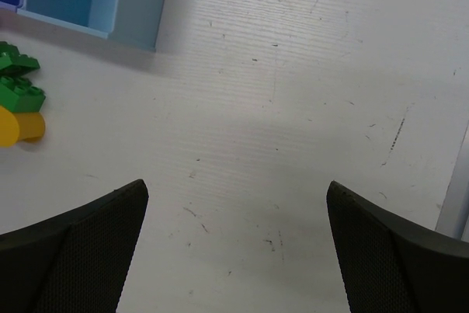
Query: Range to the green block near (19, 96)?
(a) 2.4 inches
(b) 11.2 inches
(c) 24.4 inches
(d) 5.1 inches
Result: b
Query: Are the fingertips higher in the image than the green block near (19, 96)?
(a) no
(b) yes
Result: a
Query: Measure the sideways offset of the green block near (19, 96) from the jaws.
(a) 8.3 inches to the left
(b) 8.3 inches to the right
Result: a
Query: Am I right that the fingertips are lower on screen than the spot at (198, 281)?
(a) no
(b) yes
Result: a
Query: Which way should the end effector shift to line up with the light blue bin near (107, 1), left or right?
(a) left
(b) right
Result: a
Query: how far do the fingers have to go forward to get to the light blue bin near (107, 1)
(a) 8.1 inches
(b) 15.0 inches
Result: a
